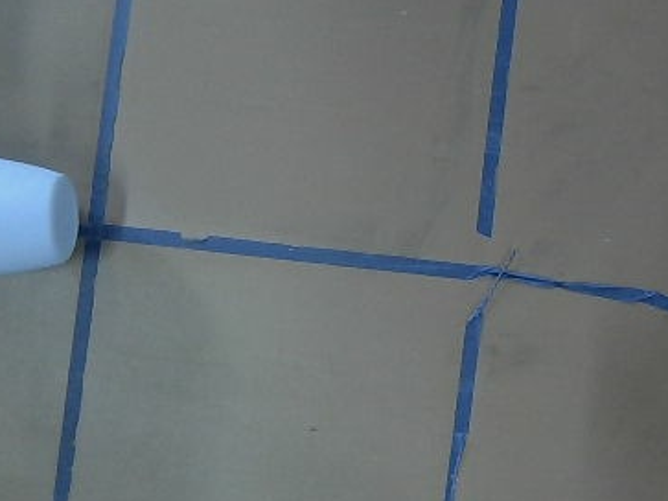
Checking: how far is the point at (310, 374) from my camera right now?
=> 21.3 in
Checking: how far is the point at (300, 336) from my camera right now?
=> 21.4 in
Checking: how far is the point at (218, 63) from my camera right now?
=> 21.8 in
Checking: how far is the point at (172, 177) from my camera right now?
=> 21.8 in
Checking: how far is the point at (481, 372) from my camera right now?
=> 20.9 in
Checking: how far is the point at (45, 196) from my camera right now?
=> 19.9 in
